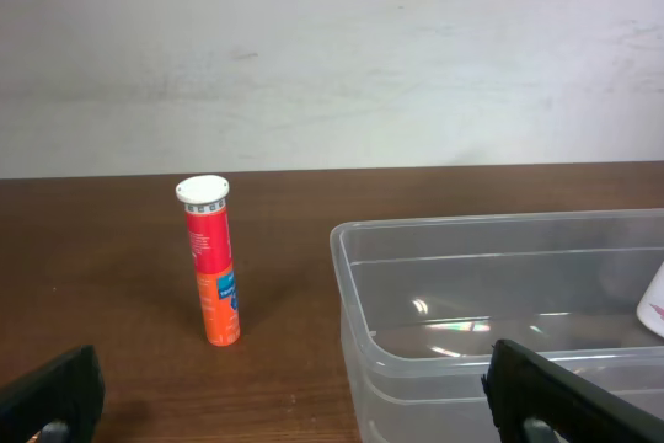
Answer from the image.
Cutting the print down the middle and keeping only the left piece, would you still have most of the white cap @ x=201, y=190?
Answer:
yes
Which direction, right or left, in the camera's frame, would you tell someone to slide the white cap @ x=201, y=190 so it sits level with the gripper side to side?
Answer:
right
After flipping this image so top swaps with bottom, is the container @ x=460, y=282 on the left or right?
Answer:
right
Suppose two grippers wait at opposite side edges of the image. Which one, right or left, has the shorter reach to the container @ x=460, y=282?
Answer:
right
